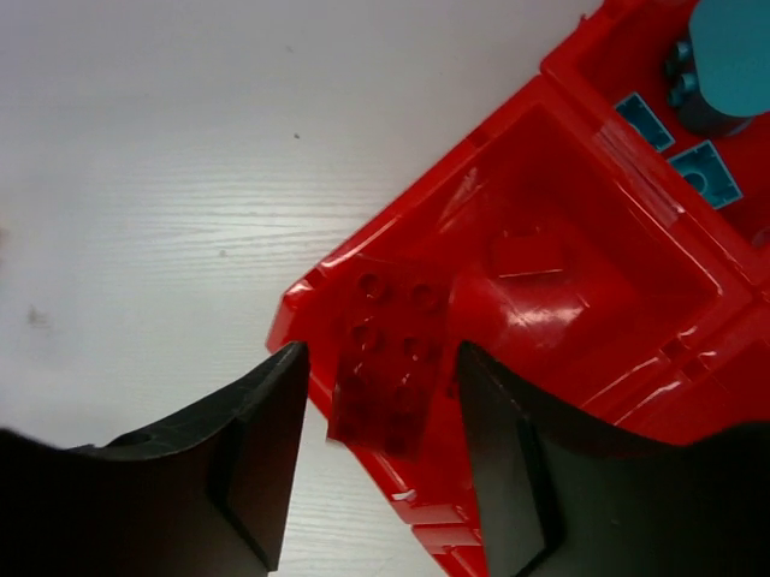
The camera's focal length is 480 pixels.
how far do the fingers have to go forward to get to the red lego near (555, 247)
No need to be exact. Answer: 82 mm
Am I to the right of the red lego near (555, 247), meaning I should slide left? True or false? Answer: False
